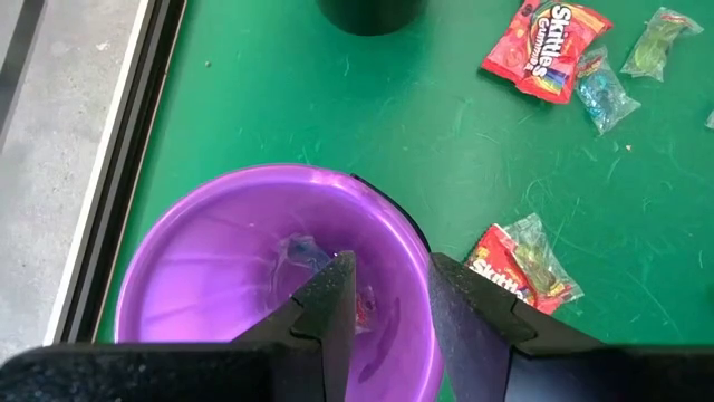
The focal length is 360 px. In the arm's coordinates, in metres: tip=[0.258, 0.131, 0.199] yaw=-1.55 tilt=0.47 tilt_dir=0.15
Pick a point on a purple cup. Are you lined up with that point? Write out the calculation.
Purple cup: at (199, 294)
Spot straight below the gripper: (390, 259)
Gap right in the image ≈ -0.126 m
Gap up in the image ≈ -0.023 m
Image right, in the arm's axes = (cos(yaw), sin(yaw)) = (cos(-1.55), sin(-1.55)) = (0.021, -1.000)
Image up, in the arm's axes = (-sin(yaw), cos(yaw)) = (1.000, 0.021)
Move = gap right × image right + gap up × image up = -0.126 × (0.021, -1.000) + (-0.023) × (1.000, 0.021) = (-0.026, 0.126) m
Goal = tip + move = (0.258, 0.131) + (-0.026, 0.126) = (0.232, 0.257) m
Length of the move = √((-0.026)² + 0.126²) = 0.129 m
Lined up (within 0.02 m)? 0.129 ≥ 0.02, so no
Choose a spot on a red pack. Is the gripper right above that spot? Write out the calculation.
Red pack: at (553, 28)
Spot straight below the gripper: (390, 259)
Gap right in the image ≈ 0.142 m
Gap up in the image ≈ 0.189 m
Image right, in the arm's axes = (cos(yaw), sin(yaw)) = (cos(-1.55), sin(-1.55)) = (0.021, -1.000)
Image up, in the arm's axes = (-sin(yaw), cos(yaw)) = (1.000, 0.021)
Move = gap right × image right + gap up × image up = 0.142 × (0.021, -1.000) + 0.189 × (1.000, 0.021) = (0.192, -0.138) m
Goal = tip + move = (0.258, 0.131) + (0.192, -0.138) = (0.450, -0.007) m
Length of the move = √(0.192² + (-0.138)²) = 0.236 m
Lined up (within 0.02 m)? 0.236 ≥ 0.02, so no
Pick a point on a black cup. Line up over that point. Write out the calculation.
Black cup: at (355, 18)
Spot straight below the gripper: (390, 259)
Gap right in the image ≈ -0.025 m
Gap up in the image ≈ 0.195 m
Image right, in the arm's axes = (cos(yaw), sin(yaw)) = (cos(-1.55), sin(-1.55)) = (0.021, -1.000)
Image up, in the arm's axes = (-sin(yaw), cos(yaw)) = (1.000, 0.021)
Move = gap right × image right + gap up × image up = -0.025 × (0.021, -1.000) + 0.195 × (1.000, 0.021) = (0.194, 0.029) m
Goal = tip + move = (0.258, 0.131) + (0.194, 0.029) = (0.452, 0.160) m
Length of the move = √(0.194² + 0.029²) = 0.196 m
Already lined up (within 0.02 m)? 0.196 ≥ 0.02, so no
